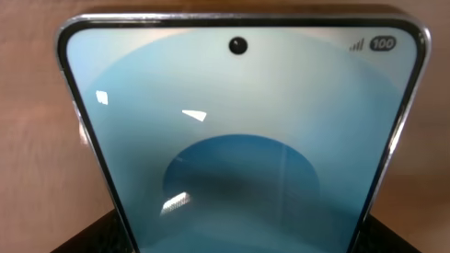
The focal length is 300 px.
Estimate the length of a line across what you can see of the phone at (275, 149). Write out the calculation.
Real size ≈ 7.1 cm
Edges: (93, 149), (393, 149)
Apparent size = 393 - 93 = 300 px
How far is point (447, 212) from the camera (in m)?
0.201
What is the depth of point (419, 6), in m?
0.114
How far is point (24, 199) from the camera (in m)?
0.140
